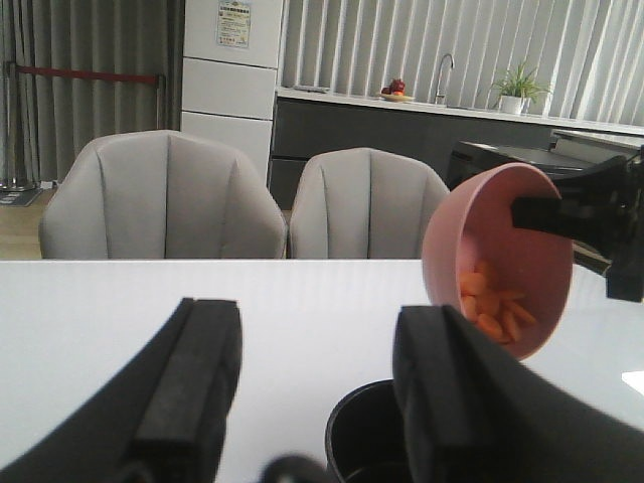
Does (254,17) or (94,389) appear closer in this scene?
(94,389)

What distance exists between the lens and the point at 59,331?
0.606 metres

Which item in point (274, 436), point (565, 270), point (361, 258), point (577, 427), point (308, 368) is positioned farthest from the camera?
point (361, 258)

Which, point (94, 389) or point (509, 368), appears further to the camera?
point (94, 389)

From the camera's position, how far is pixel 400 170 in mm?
1293

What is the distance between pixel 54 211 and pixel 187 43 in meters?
2.367

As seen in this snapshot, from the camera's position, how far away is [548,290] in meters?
0.363

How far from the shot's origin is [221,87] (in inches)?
123.41

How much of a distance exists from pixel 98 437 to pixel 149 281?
0.737 meters

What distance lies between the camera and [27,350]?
561 millimetres

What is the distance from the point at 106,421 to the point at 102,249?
1.048m

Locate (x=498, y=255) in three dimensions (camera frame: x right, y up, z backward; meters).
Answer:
(0.137, -0.028, -0.387)

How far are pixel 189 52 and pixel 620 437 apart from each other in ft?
10.741

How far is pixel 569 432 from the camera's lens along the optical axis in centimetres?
6.9

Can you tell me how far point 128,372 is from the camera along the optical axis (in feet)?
0.270

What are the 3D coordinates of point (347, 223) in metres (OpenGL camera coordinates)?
(0.063, -0.012, -1.247)

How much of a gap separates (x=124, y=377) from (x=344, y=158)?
1.210 m

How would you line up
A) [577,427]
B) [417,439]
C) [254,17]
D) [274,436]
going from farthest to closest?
1. [254,17]
2. [274,436]
3. [417,439]
4. [577,427]

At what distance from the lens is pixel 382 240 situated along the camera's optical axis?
4.222 ft

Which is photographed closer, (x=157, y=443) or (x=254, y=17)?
(x=157, y=443)

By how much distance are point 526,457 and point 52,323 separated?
26.27 inches

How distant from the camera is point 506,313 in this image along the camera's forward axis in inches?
14.11

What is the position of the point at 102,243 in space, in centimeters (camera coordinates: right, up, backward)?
(-45.7, -4.9, -102.8)
